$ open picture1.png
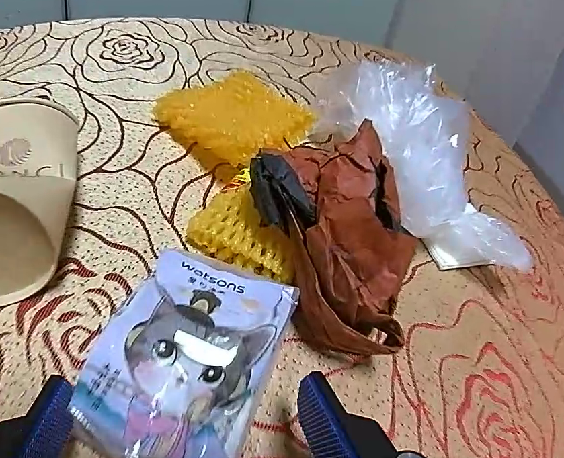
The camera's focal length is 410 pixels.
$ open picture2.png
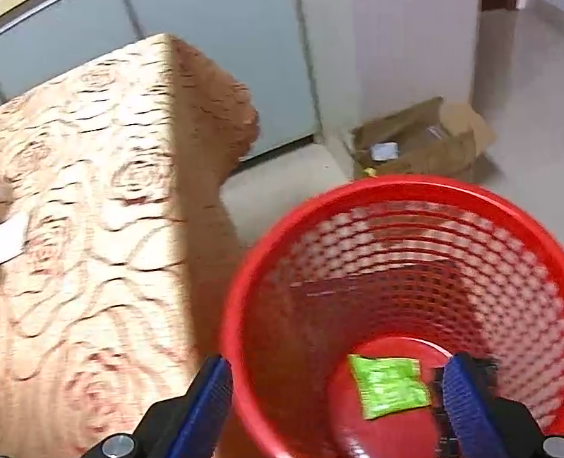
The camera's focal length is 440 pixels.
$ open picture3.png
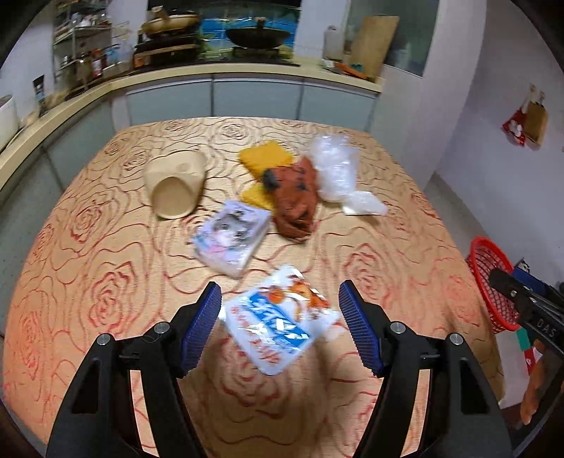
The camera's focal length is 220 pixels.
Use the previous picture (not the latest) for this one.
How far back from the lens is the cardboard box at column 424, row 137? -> roughly 94.6 centimeters
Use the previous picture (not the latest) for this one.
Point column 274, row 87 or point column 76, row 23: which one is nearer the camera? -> point column 76, row 23
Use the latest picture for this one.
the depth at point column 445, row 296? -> roughly 19.6 centimeters
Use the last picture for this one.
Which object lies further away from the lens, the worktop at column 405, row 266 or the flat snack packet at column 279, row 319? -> the worktop
